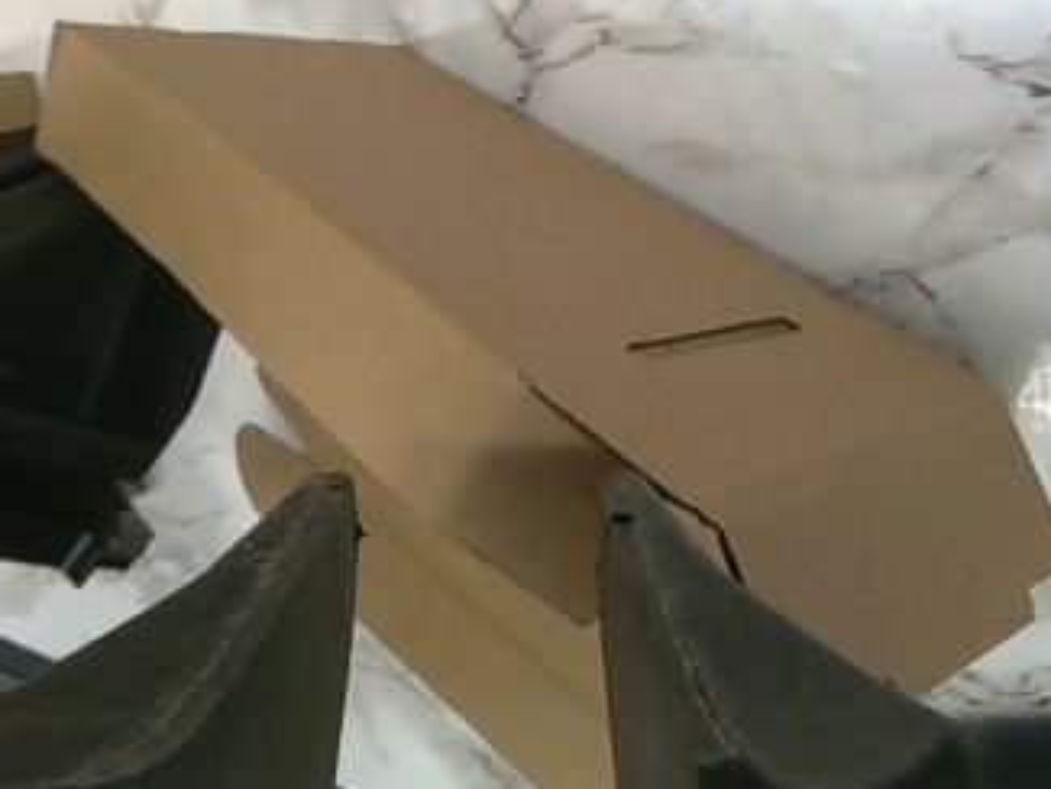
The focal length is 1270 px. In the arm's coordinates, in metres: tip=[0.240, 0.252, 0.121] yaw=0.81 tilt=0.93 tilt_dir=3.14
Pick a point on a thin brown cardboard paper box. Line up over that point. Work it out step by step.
Thin brown cardboard paper box: at (499, 315)
Spot straight below the gripper: (539, 478)
Offset right in the image ≈ -0.017 m
Offset up in the image ≈ 0.016 m
Image right, in the arm's axes = (cos(yaw), sin(yaw)) = (cos(0.81), sin(0.81)) = (0.689, 0.724)
Image up, in the arm's axes = (-sin(yaw), cos(yaw)) = (-0.724, 0.689)
Move = offset right × image right + offset up × image up = -0.017 × (0.689, 0.724) + 0.016 × (-0.724, 0.689) = (-0.023, -0.001) m
Goal = tip + move = (0.240, 0.252) + (-0.023, -0.001) = (0.217, 0.251) m
Distance to move = √((-0.023)² + (-0.001)²) = 0.023 m
Lined up to begin with (within 0.02 m)? 0.023 ≥ 0.02, so no
